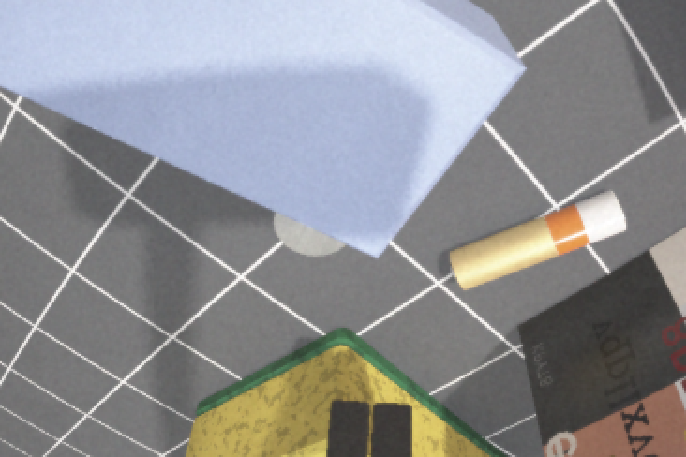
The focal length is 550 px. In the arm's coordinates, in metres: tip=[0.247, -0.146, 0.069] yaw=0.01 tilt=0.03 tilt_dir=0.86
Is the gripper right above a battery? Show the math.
Battery: pixel (536, 240)
Where the gripper would land: (373, 292)
Error right in the picture ≈ 0.038 m
Error up in the picture ≈ 0.028 m
Picture right, in the arm's axes = (cos(yaw), sin(yaw)) = (cos(0.01), sin(0.01)) = (1.000, 0.010)
Picture up, in the arm's axes = (-sin(yaw), cos(yaw)) = (-0.010, 1.000)
Move = error right * picture right + error up * picture up = 0.038 * (1.000, 0.010) + 0.028 * (-0.010, 1.000) = (0.038, 0.028) m
Target = tip + move = (0.247, -0.146) + (0.038, 0.028) = (0.285, -0.118) m
Length of the move = sqrt(0.038^2 + 0.028^2) = 0.047 m
Lined up (within 0.02 m)? 0.047 >= 0.02, so no
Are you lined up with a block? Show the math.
Block: pixel (250, 62)
Where the gripper would land: (373, 292)
Error right in the picture ≈ -0.020 m
Error up in the picture ≈ 0.077 m
Picture right, in the arm's axes = (cos(yaw), sin(yaw)) = (cos(0.01), sin(0.01)) = (1.000, 0.010)
Picture up, in the arm's axes = (-sin(yaw), cos(yaw)) = (-0.010, 1.000)
Move = error right * picture right + error up * picture up = -0.020 * (1.000, 0.010) + 0.077 * (-0.010, 1.000) = (-0.021, 0.077) m
Target = tip + move = (0.247, -0.146) + (-0.021, 0.077) = (0.226, -0.069) m
Length of the move = sqrt((-0.021)^2 + 0.077^2) = 0.080 m
Lined up (within 0.02 m)? 0.080 >= 0.02, so no
